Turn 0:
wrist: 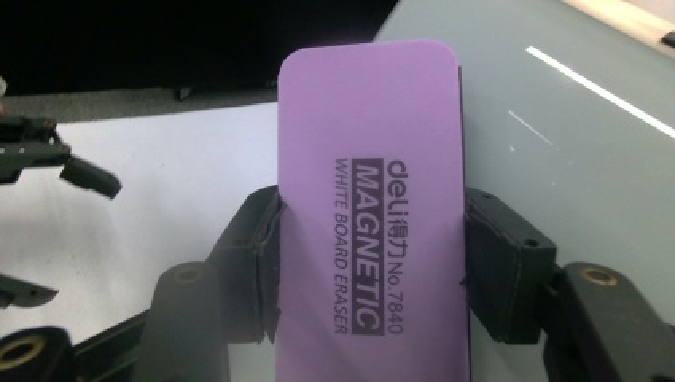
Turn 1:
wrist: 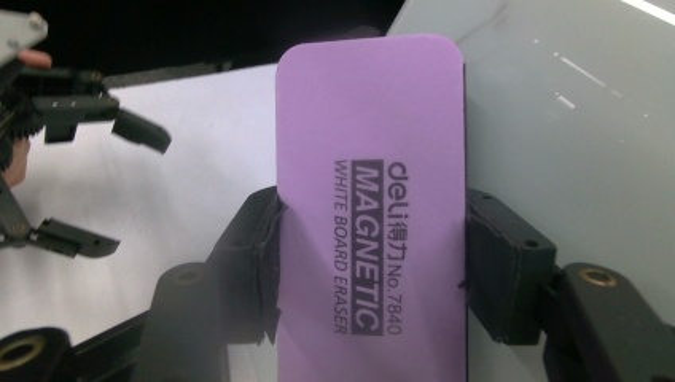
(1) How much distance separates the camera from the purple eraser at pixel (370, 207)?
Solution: Roughly 80 millimetres
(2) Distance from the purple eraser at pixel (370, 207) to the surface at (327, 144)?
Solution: Roughly 18 millimetres
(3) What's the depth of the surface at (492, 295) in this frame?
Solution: Roughly 72 millimetres
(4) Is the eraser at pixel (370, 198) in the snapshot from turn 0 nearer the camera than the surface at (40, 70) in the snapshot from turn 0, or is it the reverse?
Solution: The eraser at pixel (370, 198) in the snapshot from turn 0
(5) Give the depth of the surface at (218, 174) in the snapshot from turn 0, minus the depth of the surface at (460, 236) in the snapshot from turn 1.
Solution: 308 millimetres
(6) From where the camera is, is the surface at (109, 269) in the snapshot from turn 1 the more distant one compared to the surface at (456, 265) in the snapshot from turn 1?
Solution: Yes
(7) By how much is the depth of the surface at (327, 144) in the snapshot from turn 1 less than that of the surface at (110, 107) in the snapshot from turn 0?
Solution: 1121 millimetres
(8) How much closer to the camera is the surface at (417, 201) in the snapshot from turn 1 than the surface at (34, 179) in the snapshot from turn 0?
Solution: 250 millimetres
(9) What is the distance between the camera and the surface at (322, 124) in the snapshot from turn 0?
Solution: Roughly 84 millimetres
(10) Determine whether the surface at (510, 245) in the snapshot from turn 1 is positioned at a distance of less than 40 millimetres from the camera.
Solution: No
